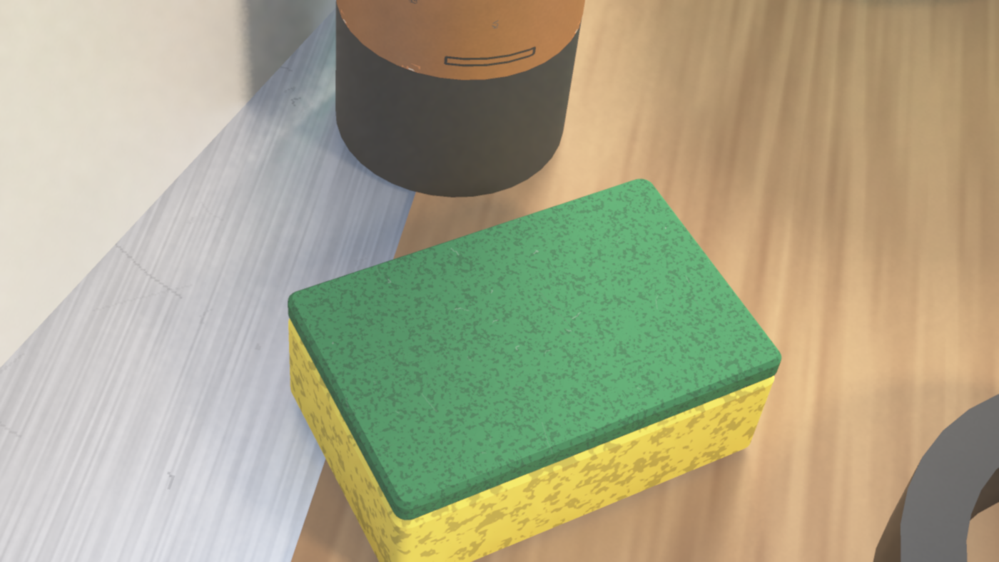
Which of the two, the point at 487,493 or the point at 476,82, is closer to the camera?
the point at 487,493

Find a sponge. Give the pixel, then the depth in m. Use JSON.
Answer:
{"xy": [526, 374], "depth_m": 0.313}

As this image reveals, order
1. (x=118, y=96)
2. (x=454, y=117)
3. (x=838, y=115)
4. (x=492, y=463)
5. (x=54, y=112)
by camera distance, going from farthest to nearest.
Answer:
(x=838, y=115)
(x=454, y=117)
(x=118, y=96)
(x=54, y=112)
(x=492, y=463)

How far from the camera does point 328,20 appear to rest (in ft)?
1.408

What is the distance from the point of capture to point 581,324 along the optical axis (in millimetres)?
322

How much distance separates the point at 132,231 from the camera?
14.75 inches

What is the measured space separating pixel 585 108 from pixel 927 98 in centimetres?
9.6

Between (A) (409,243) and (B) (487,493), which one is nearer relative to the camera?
(B) (487,493)

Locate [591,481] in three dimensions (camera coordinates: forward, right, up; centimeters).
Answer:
(32.0, 1.9, -4.1)

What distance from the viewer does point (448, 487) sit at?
11.59 inches

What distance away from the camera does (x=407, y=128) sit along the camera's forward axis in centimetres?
37.3

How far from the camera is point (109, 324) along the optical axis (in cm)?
35.6

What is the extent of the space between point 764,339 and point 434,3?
10.2cm

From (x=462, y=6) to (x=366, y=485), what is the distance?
107mm

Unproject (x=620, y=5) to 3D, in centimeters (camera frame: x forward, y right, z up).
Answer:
(44.1, 3.4, 7.8)

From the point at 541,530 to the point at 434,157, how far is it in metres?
0.100

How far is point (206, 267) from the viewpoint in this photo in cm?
36.9

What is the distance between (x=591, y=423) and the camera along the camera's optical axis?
30.7 cm
